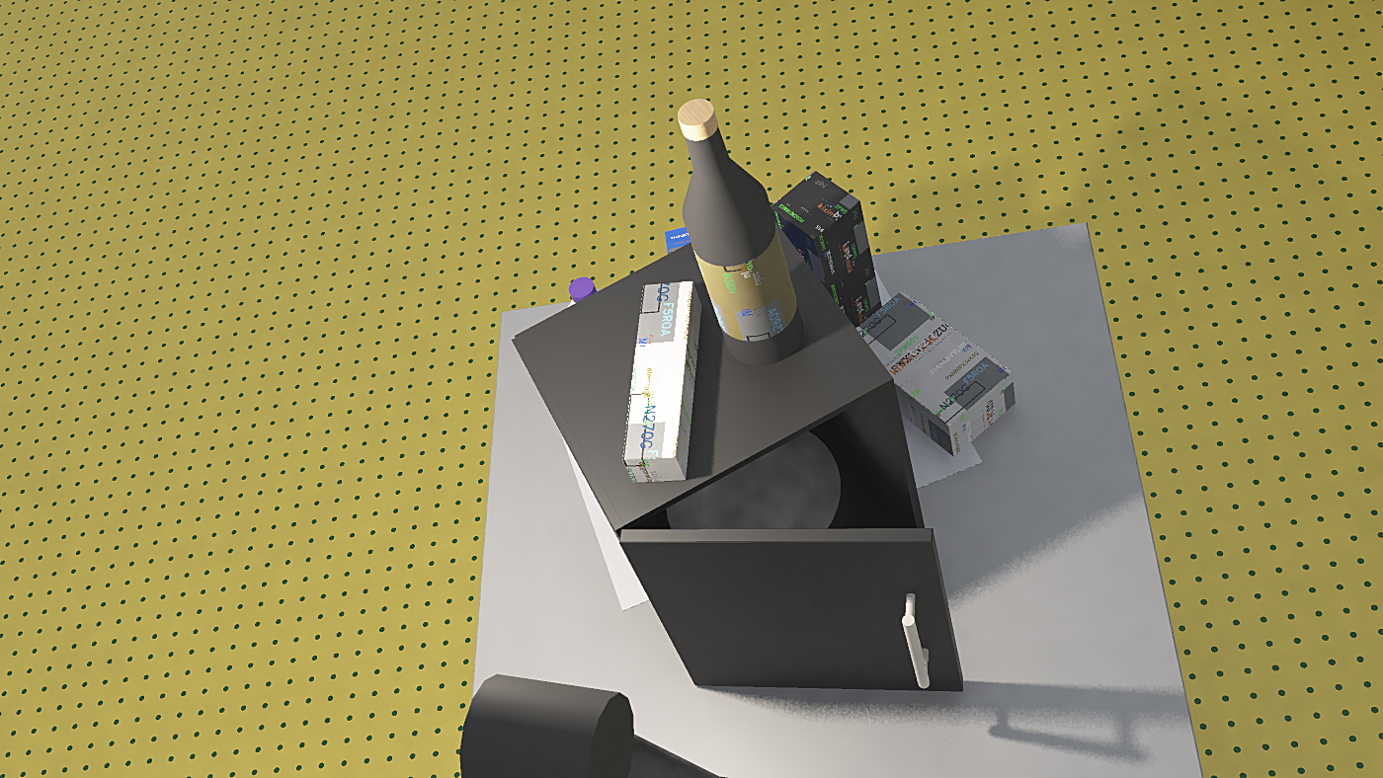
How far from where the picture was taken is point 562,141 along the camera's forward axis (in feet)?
10.160

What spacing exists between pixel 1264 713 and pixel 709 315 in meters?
1.110

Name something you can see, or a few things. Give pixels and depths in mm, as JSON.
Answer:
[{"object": "bottle", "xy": [737, 246], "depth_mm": 1338}]

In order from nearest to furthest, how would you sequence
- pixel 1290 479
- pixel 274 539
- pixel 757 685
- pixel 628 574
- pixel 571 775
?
pixel 571 775 → pixel 757 685 → pixel 628 574 → pixel 1290 479 → pixel 274 539

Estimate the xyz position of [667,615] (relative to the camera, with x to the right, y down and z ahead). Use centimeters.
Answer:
(-2.3, 22.0, 151.5)

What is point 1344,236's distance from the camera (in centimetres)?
255.5

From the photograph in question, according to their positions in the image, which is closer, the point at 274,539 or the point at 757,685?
the point at 757,685

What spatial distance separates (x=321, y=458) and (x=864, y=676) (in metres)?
1.466

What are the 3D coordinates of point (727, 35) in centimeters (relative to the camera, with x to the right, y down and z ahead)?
(7.3, -71.7, 316.6)

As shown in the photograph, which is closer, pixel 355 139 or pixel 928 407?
pixel 928 407

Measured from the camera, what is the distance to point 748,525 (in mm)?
1733

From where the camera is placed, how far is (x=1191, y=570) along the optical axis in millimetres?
2284

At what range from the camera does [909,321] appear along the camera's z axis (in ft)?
5.840

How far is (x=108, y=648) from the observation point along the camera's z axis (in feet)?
8.665

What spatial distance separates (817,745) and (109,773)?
142.3 centimetres

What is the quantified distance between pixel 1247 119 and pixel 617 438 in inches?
67.91

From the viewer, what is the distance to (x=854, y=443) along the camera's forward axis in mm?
1746

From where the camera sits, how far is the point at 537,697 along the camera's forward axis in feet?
3.203
